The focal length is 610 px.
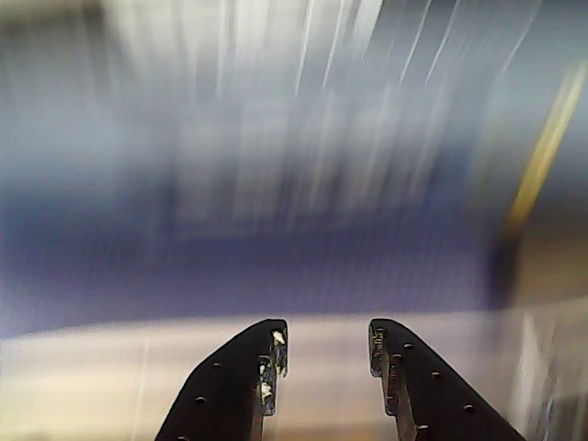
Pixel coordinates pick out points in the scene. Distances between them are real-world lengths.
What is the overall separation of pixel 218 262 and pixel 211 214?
0.029 metres

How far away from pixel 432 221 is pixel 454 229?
0.014 metres

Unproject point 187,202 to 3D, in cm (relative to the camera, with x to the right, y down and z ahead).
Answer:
(-7.7, -0.9, 36.3)

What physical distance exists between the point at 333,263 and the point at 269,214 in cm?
4.8

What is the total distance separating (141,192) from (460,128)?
0.643ft

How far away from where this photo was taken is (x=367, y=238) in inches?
14.34

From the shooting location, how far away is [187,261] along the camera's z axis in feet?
1.174

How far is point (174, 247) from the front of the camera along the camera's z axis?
359 mm

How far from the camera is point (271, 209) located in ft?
1.193

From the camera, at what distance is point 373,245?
36.4cm

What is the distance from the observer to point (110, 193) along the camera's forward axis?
35.8 centimetres

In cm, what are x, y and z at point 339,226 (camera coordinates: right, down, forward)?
(1.5, 0.5, 36.5)

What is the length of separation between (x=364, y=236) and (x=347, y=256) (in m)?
0.016

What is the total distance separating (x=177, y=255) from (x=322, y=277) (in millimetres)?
87

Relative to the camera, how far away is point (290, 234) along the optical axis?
363 mm

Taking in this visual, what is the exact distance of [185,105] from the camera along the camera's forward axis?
34.8cm

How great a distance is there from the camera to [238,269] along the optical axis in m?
0.358

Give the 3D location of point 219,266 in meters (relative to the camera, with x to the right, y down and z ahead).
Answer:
(-0.057, 0.029, 0.358)
